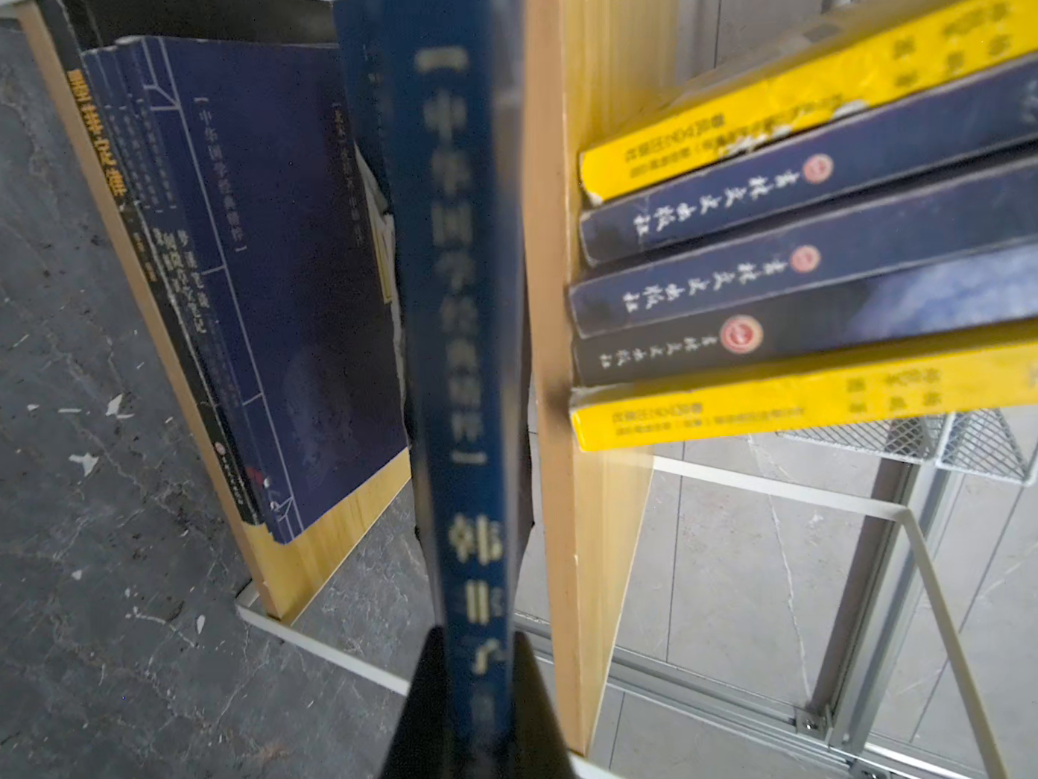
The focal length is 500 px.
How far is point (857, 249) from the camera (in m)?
0.096
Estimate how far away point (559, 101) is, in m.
0.108
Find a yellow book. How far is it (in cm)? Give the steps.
Location: (1018, 361)
Opposite edges: (898, 343), (908, 416)
Size in the image = sqrt((908 - 898)**2 + (416 - 343)**2) = 74 px
True size ~ 1.4 cm
Depth = focal length * true size / size in the image = 500 * 1.4 / 74 = 9.5 cm
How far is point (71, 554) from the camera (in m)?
0.217
